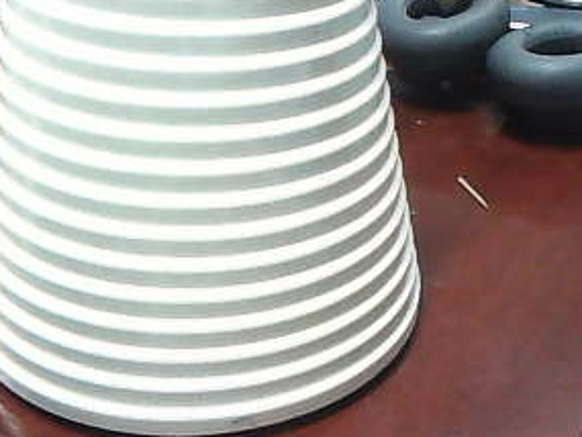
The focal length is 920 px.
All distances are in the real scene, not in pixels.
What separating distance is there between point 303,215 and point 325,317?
0.122 feet

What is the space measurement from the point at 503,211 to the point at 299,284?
0.547 feet

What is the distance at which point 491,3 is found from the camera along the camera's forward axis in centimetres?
53.2

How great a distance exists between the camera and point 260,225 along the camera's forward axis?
0.291m

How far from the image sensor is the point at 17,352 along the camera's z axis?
32.0 cm

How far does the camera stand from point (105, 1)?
270 mm

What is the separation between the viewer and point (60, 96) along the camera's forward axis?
0.935ft

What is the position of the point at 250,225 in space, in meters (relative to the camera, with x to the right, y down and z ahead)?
(-0.013, 0.002, 0.291)

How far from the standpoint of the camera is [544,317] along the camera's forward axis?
1.187 feet

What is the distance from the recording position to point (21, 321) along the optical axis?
1.035 feet

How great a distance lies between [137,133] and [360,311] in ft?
0.319

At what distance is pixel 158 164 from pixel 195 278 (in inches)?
1.49

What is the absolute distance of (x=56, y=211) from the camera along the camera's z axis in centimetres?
29.6

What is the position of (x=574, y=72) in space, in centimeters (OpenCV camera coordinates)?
(15.1, -7.8, 47.9)

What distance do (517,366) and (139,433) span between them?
0.447 ft

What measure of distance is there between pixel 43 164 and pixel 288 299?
86 mm

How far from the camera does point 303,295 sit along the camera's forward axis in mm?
303

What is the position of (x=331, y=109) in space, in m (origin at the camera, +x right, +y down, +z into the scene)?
(0.013, -0.035, 0.292)
